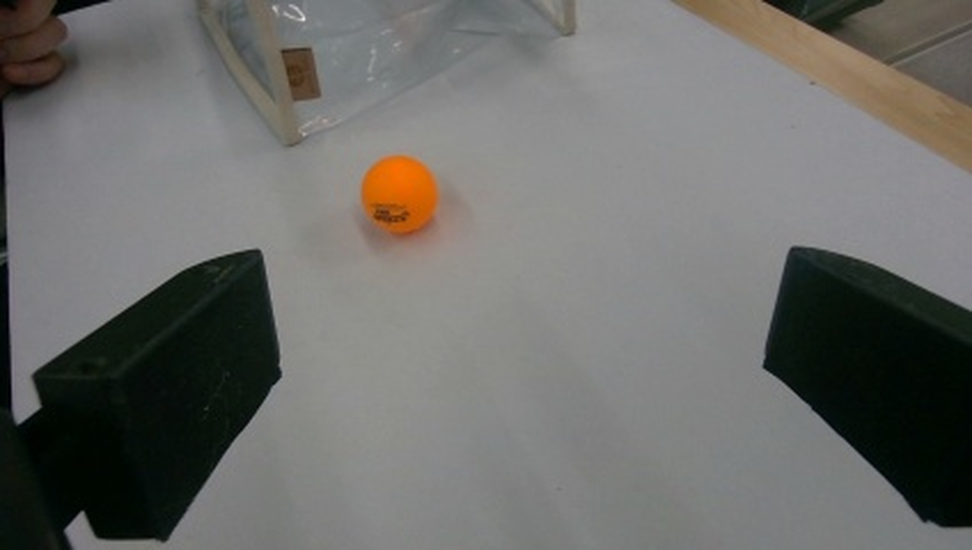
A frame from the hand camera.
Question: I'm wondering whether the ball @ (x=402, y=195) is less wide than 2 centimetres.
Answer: nope

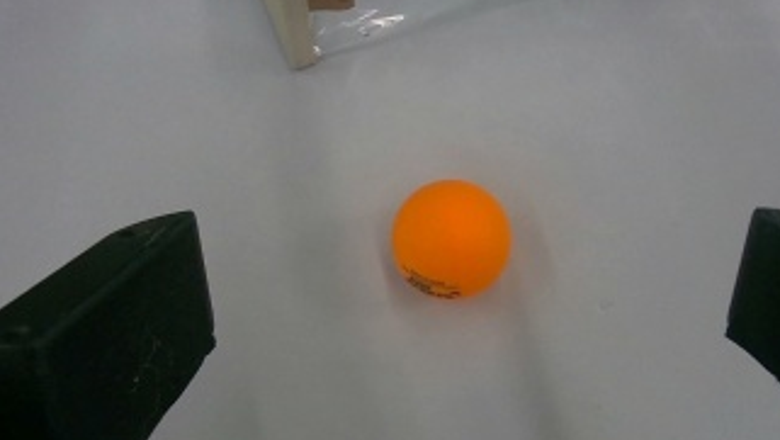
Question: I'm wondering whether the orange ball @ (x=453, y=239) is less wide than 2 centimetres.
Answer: nope

